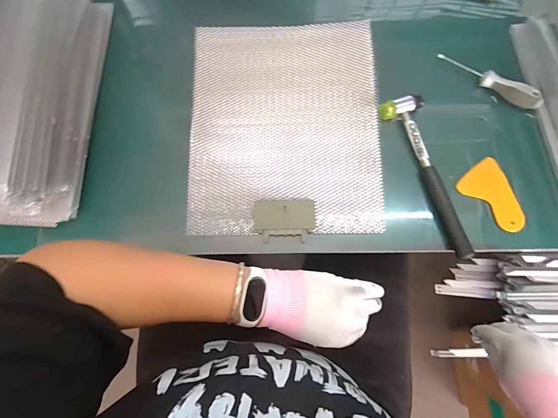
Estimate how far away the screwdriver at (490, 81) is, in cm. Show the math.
Edges: (438, 57), (543, 99)
Actual span across the line of sight ≈ 16.7 cm
Span in pixels = √((543 - 438)² + (99 - 57)²) = 113 px
Focal length ≈ 320 px
Distance = focal length × actual span / span in pixels = 320 × 16.7 / 113 = 47.3 cm
